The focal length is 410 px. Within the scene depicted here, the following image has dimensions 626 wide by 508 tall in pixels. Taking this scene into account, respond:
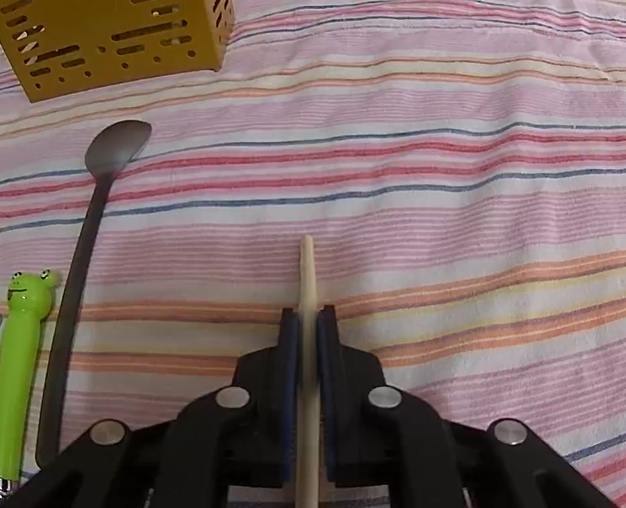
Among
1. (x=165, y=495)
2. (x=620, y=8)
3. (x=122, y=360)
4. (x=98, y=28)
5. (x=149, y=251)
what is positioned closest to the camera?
(x=165, y=495)

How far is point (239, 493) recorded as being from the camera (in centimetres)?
9.8

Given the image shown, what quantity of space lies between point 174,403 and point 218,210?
0.242 ft

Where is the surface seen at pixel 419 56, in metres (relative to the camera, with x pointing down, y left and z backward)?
(-0.108, -0.060, -0.201)

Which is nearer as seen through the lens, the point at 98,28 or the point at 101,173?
the point at 101,173

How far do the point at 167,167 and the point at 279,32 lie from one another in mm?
129

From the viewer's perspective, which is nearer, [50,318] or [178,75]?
[50,318]

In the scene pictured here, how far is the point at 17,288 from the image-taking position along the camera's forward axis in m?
0.12

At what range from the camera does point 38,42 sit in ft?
0.62

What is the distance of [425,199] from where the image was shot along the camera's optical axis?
0.485 ft

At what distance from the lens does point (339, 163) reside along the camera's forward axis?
0.527 feet

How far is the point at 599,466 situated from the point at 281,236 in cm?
13.4

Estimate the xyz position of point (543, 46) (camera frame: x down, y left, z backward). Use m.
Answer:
(-0.129, -0.151, -0.207)

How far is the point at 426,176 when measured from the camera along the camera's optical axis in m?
0.15

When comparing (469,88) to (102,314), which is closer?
(102,314)

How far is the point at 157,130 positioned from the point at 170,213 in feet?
0.18

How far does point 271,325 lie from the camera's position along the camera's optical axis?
127 millimetres

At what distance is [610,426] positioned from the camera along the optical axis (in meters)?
0.09

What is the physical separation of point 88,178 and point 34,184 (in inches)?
1.46

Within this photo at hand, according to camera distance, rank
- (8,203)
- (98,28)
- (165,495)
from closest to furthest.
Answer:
1. (165,495)
2. (8,203)
3. (98,28)

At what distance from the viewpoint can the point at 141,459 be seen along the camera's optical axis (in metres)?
0.07

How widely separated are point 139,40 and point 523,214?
22.1cm

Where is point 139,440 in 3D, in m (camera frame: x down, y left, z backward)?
(0.038, 0.034, -0.070)
